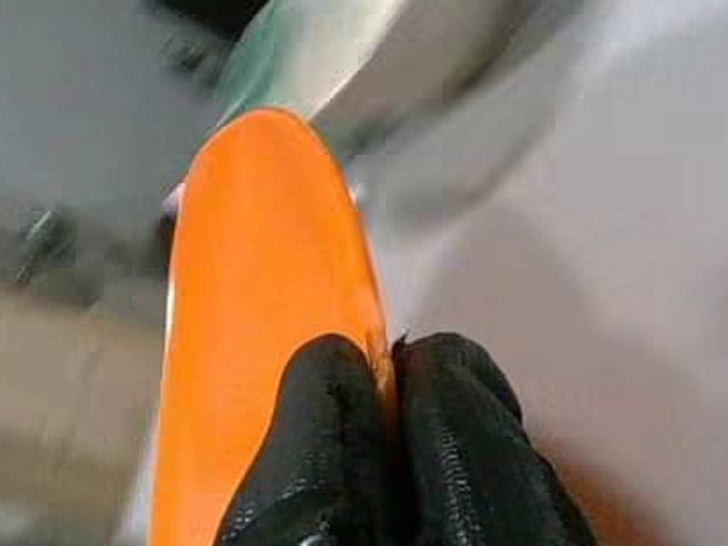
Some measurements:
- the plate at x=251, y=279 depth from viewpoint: 7.8 in.
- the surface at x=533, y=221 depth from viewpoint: 9.9 in.
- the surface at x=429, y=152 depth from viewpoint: 13.6 in.
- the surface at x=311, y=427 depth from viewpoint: 2.8 in.
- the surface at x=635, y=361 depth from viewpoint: 7.1 in.
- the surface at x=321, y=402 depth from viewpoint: 2.9 in.
